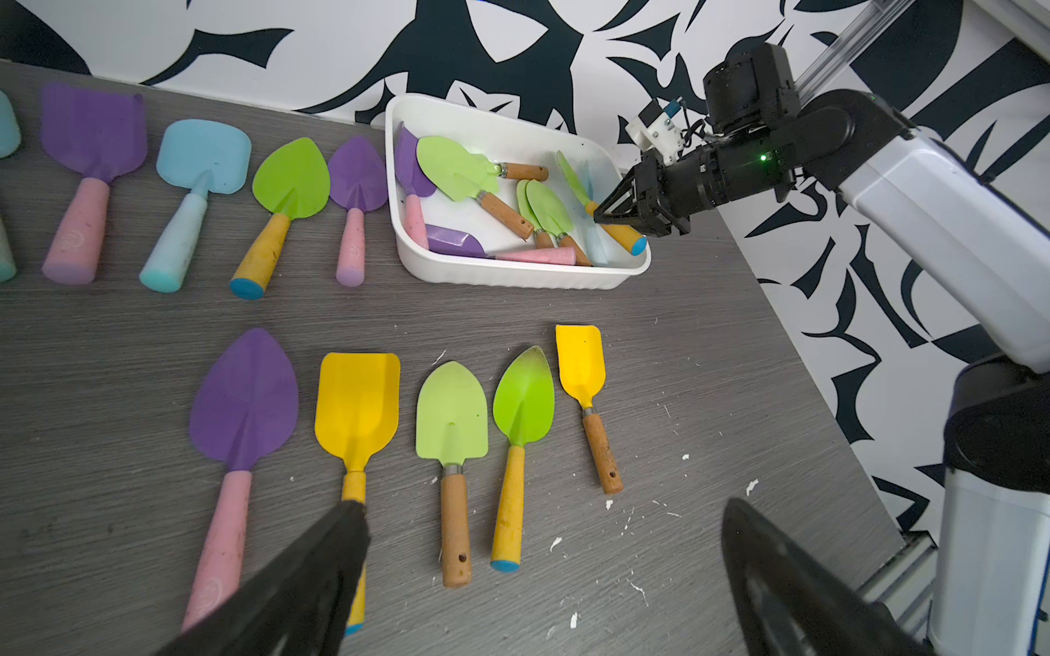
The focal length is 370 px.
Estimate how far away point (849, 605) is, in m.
0.06
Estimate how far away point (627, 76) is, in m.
0.62
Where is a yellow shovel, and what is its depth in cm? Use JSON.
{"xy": [355, 427], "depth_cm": 32.5}
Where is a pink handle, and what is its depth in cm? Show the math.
Location: (216, 579)
Opposite edges: (203, 548), (242, 558)
Size in pixels = sqrt((242 - 203)^2 + (558 - 548)^2) = 40 px
Real size ≈ 2.6 cm
Distance from the camera = focal length * real size / size in pixels = 370 * 2.6 / 40 = 24.1 cm
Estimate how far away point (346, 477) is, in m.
0.31
